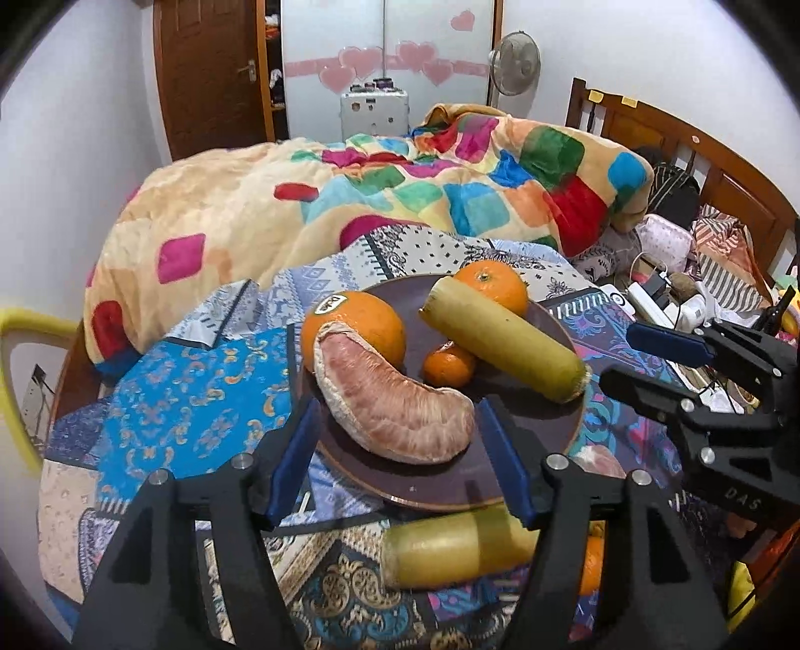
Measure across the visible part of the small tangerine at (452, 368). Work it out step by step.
Actual span ≈ 3.1 cm
Edge pixels: (426, 356), (471, 378)
Apparent span = sqrt((471 - 426)^2 + (378 - 356)^2) = 50 px
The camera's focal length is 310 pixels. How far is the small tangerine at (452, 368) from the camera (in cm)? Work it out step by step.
Depth = focal length * actual span / apparent span = 310 * 3.1 / 50 = 19.2 cm
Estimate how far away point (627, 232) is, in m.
0.59
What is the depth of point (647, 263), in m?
0.70
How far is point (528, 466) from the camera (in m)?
0.07
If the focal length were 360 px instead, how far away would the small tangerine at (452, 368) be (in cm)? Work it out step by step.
Depth = focal length * actual span / apparent span = 360 * 3.1 / 50 = 22.3 cm
